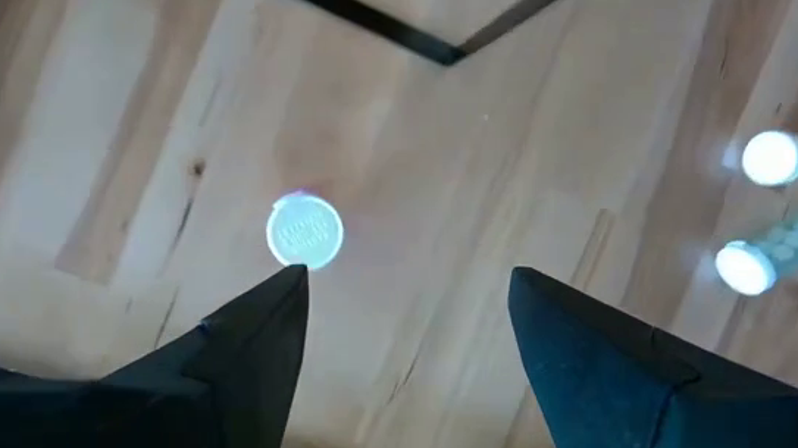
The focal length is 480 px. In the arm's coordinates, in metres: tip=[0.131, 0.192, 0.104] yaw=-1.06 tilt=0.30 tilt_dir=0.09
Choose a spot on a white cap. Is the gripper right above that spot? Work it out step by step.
White cap: at (304, 224)
Spot straight below the gripper: (366, 228)
Error right in the image ≈ -0.027 m
Error up in the image ≈ 0.008 m
Image right, in the arm's axes = (cos(yaw), sin(yaw)) = (cos(-1.06), sin(-1.06)) = (0.489, -0.872)
Image up, in the arm's axes = (-sin(yaw), cos(yaw)) = (0.872, 0.489)
Move = error right × image right + error up × image up = -0.027 × (0.489, -0.872) + 0.008 × (0.872, 0.489) = (-0.006, 0.027) m
Goal = tip + move = (0.131, 0.192) + (-0.006, 0.027) = (0.125, 0.219) m
Distance to move = √((-0.006)² + 0.027²) = 0.028 m
Lined up (within 0.02 m)? 0.028 ≥ 0.02, so no
